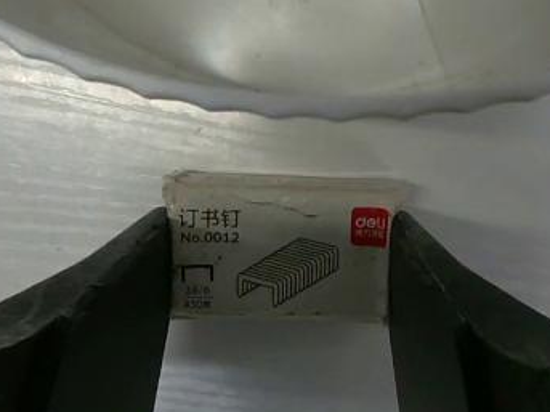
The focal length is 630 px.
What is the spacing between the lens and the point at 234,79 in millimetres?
144

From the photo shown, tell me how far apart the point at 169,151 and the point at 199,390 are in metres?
0.06

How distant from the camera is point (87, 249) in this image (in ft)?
0.51

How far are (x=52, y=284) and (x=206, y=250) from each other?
0.04m

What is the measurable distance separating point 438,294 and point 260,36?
0.08 meters

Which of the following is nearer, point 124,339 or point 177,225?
point 124,339

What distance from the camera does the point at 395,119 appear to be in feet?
0.49

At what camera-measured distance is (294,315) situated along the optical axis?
0.14 meters

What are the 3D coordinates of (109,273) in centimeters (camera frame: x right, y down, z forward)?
(-2.6, 1.1, 10.4)

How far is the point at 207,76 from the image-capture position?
0.14 metres

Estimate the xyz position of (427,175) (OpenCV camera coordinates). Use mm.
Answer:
(37, -7, 150)

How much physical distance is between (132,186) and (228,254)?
0.107 feet

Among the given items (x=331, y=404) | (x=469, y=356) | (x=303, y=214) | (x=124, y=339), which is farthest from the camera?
(x=331, y=404)

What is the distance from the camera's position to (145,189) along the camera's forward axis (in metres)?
0.15

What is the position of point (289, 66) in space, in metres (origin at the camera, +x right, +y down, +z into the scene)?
(0.003, -0.033, 0.145)

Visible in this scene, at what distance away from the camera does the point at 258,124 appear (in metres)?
0.15

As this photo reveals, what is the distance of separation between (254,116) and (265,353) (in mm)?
58

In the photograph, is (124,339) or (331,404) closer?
(124,339)

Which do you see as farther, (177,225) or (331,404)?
(331,404)

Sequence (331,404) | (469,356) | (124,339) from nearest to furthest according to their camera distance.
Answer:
(469,356) → (124,339) → (331,404)

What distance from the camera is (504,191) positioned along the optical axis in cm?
15.0

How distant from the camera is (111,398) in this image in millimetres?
104
